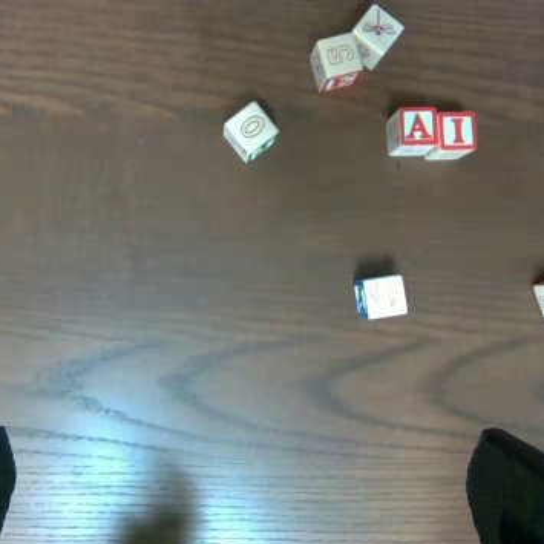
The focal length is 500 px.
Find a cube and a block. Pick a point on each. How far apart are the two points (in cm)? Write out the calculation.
Cube: at (336, 63), depth ≈ 37.9 cm
Block: at (252, 131), depth ≈ 37.4 cm
Offset in the image plane ≈ 8.3 cm
Depth offset = 37.9 - 37.4 = 0.5 cm
Straight-line distance = sqrt(offset in the image plane^2 + depth offset^2) = sqrt(8.3^2 + 0.5^2) = 8.3 cm
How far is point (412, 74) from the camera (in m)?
0.413
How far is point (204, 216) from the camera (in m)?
0.401
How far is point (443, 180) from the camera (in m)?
0.411
